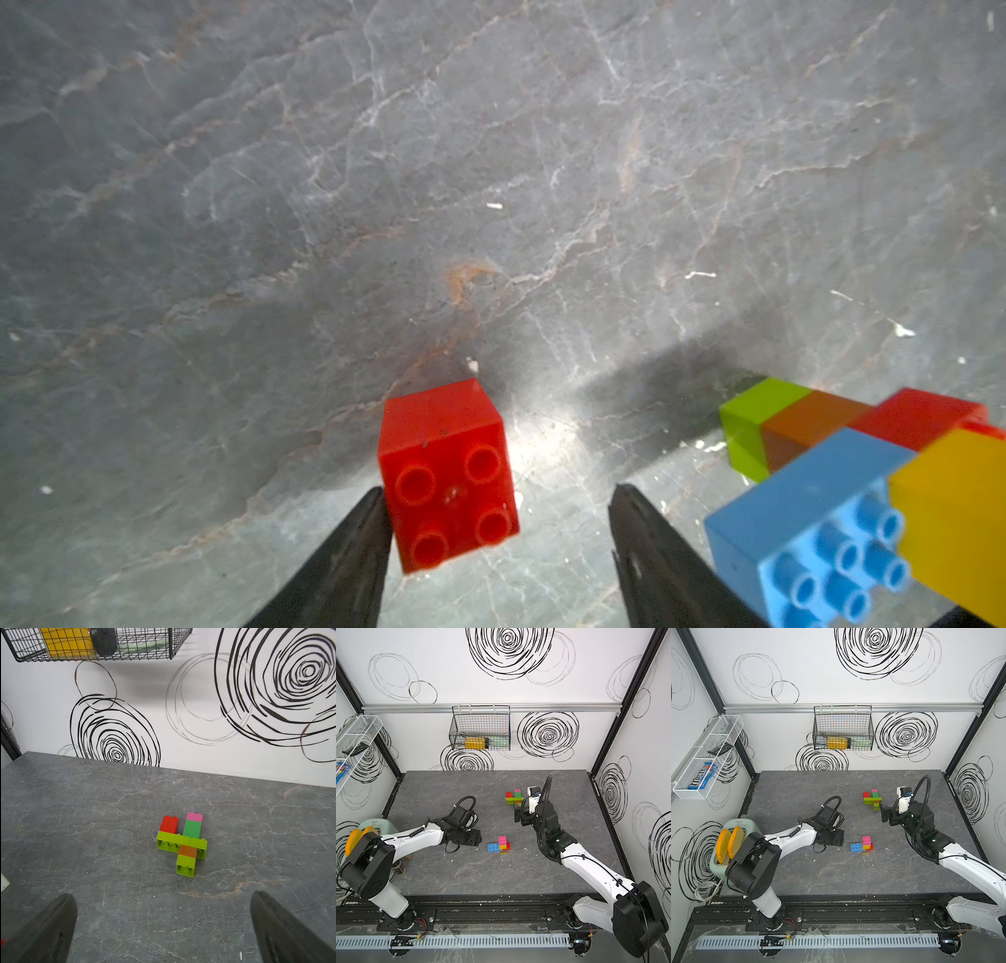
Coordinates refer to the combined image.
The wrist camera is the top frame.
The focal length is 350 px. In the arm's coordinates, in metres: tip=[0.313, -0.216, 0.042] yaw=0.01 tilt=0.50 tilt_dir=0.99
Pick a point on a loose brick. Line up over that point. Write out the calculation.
Loose brick: at (449, 473)
Spot straight below the gripper: (500, 515)
Offset right in the image ≈ -0.014 m
Offset up in the image ≈ 0.014 m
Image right, in the arm's axes = (cos(yaw), sin(yaw)) = (cos(0.01), sin(0.01)) = (1.000, 0.010)
Image up, in the arm's axes = (-sin(yaw), cos(yaw)) = (-0.010, 1.000)
Move = offset right * image right + offset up * image up = -0.014 * (1.000, 0.010) + 0.014 * (-0.010, 1.000) = (-0.014, 0.014) m
Target = tip + move = (0.313, -0.216) + (-0.014, 0.014) = (0.299, -0.202) m
Distance to move = sqrt((-0.014)^2 + 0.014^2) = 0.01980 m
Lined up before moving (within 0.02 m)? 0.01980 < 0.02, so yes
